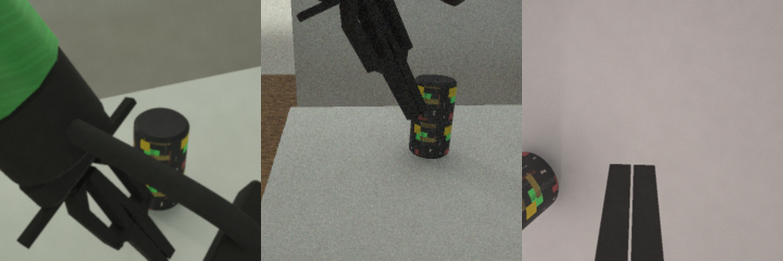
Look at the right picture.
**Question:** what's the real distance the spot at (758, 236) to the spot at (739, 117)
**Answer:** 10.4 cm

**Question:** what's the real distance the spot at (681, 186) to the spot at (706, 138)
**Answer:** 5.1 cm

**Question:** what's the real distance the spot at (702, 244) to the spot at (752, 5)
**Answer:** 20.3 cm

